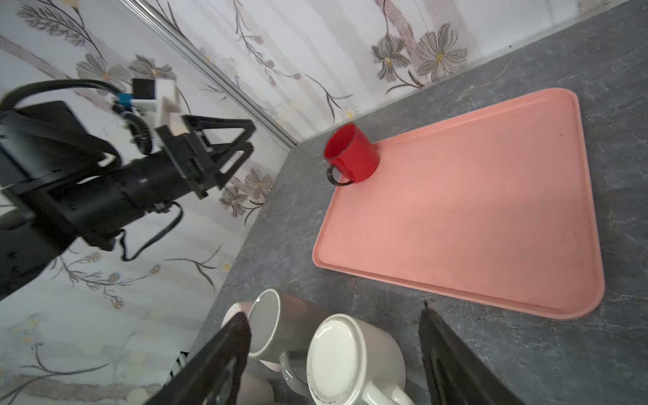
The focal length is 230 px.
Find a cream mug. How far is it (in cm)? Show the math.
Position in the image: (336, 358)
Opposite edges: (306, 359), (403, 359)
Size in pixels = 403 − 306 = 97 px
Physical size ≈ 11.0 cm
Depth = focal length × physical size ÷ size in pixels = 230 × 11.0 ÷ 97 = 26.1 cm
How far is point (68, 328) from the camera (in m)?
0.518
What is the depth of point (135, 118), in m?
0.261
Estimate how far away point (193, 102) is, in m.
0.722
